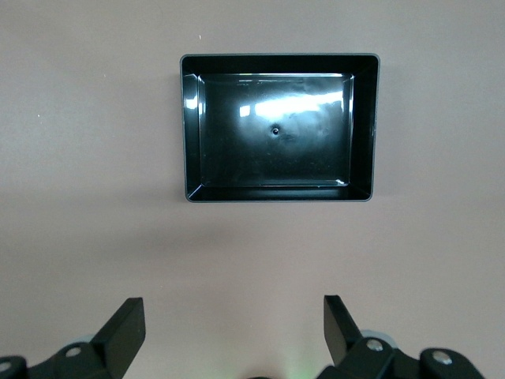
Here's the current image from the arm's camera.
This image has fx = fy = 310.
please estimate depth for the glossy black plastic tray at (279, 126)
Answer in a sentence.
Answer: The depth at the glossy black plastic tray at (279, 126) is 59.6 centimeters.
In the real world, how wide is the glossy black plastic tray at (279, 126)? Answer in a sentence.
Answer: The span of the glossy black plastic tray at (279, 126) from edge to edge is 33.0 centimeters.
